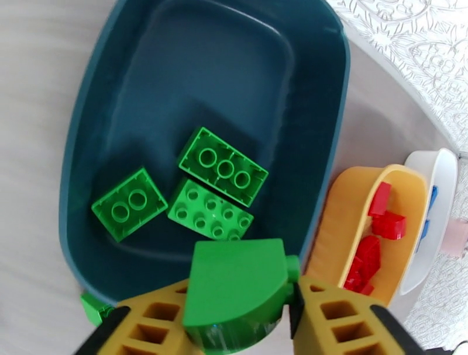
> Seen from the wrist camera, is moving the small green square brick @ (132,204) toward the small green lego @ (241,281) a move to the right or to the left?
right
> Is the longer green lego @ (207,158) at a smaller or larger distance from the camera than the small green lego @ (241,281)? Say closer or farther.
farther
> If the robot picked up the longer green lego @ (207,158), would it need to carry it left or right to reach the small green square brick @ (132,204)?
left
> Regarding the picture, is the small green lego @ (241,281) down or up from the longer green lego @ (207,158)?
down
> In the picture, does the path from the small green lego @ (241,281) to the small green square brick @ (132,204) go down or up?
up
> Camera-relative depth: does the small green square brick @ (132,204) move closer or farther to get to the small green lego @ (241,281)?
closer
